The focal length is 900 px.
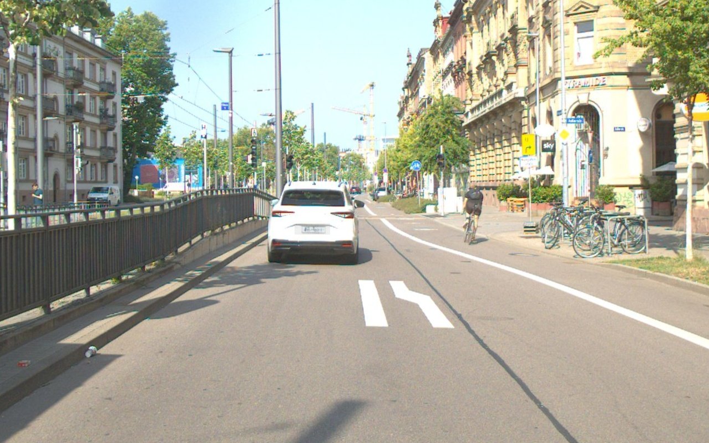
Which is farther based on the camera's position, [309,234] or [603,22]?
[603,22]

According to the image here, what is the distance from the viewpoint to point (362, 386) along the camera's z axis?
7.12 m

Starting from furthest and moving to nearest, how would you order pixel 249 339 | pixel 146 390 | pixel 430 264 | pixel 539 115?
1. pixel 539 115
2. pixel 430 264
3. pixel 249 339
4. pixel 146 390

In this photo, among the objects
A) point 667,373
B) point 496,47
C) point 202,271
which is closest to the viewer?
point 667,373

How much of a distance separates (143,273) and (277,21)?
1156 inches

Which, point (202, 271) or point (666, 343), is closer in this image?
point (666, 343)

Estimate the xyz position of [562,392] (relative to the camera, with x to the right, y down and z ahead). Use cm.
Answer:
(160, 125, 694)

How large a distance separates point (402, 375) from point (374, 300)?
15.9 ft

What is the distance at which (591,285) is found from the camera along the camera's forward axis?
48.3 ft

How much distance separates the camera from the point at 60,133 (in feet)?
256

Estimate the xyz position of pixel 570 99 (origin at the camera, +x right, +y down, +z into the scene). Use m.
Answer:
(10.15, -5.46, 41.94)

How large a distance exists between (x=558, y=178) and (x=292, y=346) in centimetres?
3532

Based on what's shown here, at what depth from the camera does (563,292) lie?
13.7m

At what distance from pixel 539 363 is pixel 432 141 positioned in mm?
49291

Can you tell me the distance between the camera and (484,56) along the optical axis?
208ft

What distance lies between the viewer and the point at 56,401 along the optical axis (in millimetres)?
6354

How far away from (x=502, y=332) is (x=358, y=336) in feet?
5.19

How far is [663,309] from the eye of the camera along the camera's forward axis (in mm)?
11998

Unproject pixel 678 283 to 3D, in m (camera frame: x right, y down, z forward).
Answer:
(5.48, 0.99, 15.24)

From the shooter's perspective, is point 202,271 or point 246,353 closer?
point 246,353

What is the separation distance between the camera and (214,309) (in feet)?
36.6

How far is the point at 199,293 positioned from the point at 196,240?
17.8 ft

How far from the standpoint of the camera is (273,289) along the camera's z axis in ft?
43.8
